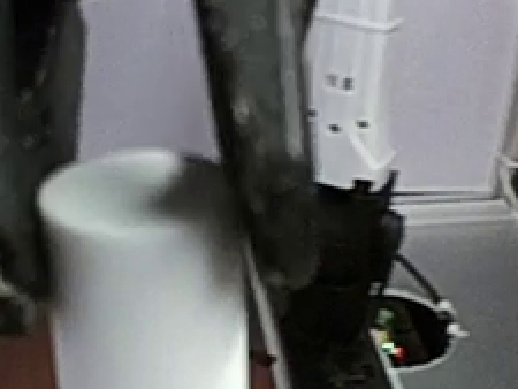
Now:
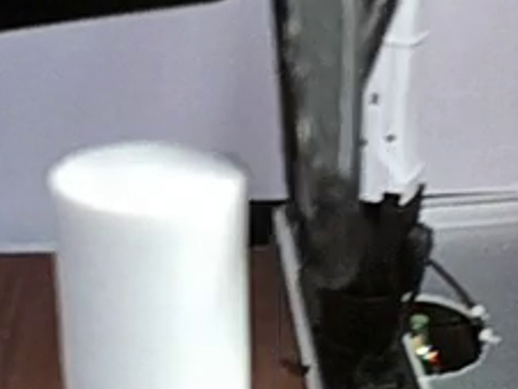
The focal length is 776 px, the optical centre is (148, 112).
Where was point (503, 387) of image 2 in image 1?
[472, 381]
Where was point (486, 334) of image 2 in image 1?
[454, 329]
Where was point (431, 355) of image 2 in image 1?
[397, 350]
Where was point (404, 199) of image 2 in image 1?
[375, 186]
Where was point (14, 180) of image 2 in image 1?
out of view
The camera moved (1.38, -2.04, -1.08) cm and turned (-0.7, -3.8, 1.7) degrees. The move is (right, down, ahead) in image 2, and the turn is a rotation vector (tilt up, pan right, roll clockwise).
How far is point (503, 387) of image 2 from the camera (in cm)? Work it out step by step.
In image 1: (472, 381)
Lens distortion: too large to triangulate
Depth by eye ≈ 50.3 cm
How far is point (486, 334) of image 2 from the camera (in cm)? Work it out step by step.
In image 1: (454, 329)
Lens distortion: too large to triangulate
Depth by eye ≈ 55.2 cm
